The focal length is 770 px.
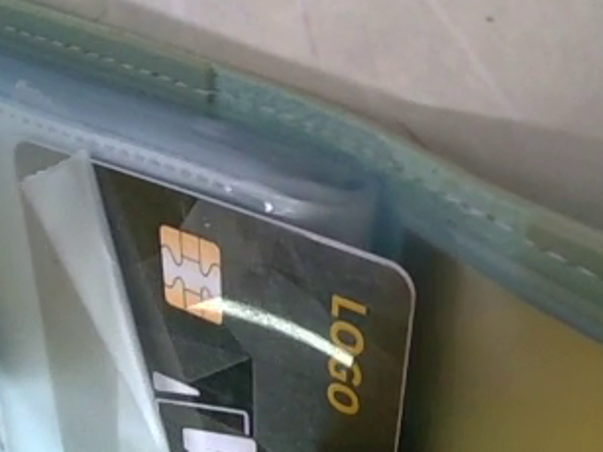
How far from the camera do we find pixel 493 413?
86 millimetres

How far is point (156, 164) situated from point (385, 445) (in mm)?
40

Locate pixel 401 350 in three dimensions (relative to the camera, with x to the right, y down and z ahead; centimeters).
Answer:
(1.1, 1.3, 8.0)

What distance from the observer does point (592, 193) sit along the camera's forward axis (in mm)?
73

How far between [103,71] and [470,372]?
2.24 inches

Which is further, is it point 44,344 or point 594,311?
point 44,344

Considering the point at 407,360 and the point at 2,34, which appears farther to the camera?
the point at 2,34

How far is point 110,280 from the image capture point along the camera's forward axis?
0.316 feet

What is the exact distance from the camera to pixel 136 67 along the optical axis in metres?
0.095

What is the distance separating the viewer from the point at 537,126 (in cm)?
7.4

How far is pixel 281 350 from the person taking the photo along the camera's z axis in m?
0.087

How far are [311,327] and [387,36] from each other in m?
0.032

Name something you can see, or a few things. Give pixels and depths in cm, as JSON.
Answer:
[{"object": "dark credit card", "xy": [274, 335], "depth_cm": 8.7}]

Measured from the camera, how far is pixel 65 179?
94 millimetres

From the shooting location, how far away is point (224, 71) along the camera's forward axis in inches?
3.58

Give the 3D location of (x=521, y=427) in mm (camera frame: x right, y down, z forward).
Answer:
(25, 23, 85)

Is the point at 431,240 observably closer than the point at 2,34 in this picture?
Yes
